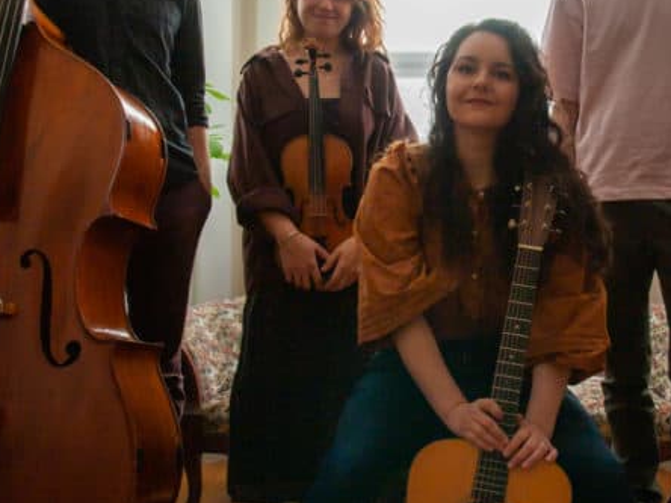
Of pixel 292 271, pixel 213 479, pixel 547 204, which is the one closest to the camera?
pixel 547 204

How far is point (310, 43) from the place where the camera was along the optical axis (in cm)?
236

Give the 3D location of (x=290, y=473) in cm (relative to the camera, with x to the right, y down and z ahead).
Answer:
(-9, 47, 242)

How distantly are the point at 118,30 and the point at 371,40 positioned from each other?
1.83 ft

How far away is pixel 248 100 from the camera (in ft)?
7.69

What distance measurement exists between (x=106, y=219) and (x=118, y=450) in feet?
1.17

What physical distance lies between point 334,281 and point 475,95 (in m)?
0.52

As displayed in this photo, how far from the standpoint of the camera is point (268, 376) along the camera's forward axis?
2384 mm

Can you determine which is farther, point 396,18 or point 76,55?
point 396,18

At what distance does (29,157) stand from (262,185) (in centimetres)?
60

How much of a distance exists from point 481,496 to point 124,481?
1.77 ft

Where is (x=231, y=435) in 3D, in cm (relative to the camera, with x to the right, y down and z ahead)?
(-22, 39, 243)

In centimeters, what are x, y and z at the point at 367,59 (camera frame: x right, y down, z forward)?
(7, -42, 240)

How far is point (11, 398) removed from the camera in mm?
1749

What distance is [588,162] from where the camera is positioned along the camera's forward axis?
7.70 feet

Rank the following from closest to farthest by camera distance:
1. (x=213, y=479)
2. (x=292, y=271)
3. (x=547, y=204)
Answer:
1. (x=547, y=204)
2. (x=292, y=271)
3. (x=213, y=479)

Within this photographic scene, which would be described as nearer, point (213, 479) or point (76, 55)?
point (76, 55)

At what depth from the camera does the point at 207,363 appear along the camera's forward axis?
318cm

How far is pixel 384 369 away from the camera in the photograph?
1990mm

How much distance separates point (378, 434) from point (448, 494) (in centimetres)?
19

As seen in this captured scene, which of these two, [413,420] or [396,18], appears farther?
[396,18]

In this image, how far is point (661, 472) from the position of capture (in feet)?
10.9

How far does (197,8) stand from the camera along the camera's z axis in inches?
94.0
